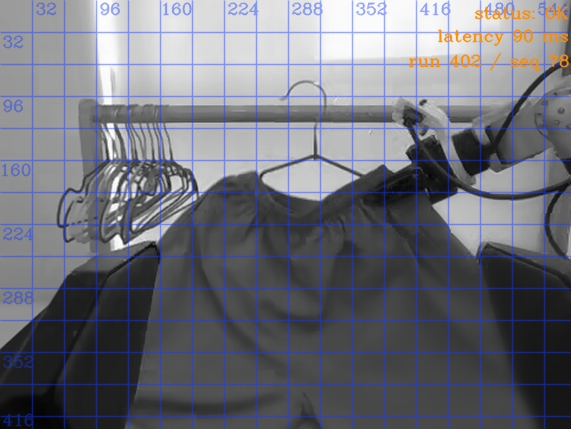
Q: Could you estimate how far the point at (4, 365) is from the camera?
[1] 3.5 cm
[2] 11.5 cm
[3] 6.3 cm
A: 3
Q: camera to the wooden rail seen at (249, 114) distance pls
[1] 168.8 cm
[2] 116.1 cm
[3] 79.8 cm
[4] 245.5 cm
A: 3
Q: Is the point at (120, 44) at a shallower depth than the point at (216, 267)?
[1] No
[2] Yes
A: 1
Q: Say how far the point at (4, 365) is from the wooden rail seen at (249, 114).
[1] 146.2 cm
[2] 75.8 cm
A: 2
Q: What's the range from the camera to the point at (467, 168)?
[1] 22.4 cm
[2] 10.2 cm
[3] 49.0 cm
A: 3
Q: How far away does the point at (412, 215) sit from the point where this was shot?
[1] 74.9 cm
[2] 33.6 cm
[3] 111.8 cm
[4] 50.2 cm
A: 4
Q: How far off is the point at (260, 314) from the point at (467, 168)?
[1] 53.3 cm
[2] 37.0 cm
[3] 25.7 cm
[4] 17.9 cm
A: 3
